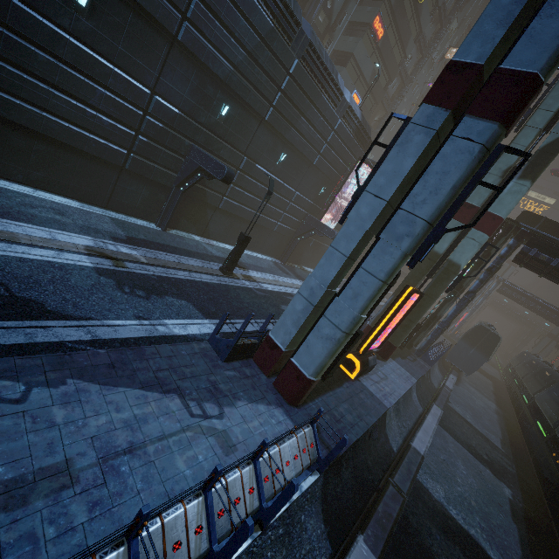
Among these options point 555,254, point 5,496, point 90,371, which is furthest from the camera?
point 555,254

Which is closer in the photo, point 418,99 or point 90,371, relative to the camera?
point 90,371

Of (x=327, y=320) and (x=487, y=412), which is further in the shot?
(x=487, y=412)

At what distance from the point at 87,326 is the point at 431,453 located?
49.7 ft

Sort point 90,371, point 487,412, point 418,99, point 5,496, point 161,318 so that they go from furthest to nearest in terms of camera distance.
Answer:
point 418,99
point 487,412
point 161,318
point 90,371
point 5,496

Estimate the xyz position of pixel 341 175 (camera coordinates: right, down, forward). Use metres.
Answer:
(5.44, -9.21, 24.67)

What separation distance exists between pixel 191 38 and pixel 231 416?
1513cm

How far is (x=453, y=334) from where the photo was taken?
4872cm

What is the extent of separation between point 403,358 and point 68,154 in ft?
74.5

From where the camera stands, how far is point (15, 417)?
4633 mm

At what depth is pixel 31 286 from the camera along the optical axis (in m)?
7.24

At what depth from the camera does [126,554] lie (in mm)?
3463

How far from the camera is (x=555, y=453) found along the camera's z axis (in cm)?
1501

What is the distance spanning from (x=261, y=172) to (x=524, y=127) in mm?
14672

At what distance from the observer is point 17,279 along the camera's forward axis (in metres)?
7.17

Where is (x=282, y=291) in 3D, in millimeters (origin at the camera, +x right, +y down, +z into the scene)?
(201, 776, 18391)

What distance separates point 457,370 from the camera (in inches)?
1127

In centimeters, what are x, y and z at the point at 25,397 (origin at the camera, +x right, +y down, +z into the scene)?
(-451, 210, 497)

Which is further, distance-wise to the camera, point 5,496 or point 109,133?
point 109,133

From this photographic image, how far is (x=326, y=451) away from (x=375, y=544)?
214 cm

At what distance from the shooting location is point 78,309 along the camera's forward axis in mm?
7406

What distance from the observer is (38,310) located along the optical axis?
264 inches

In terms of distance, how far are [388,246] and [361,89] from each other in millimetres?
35101
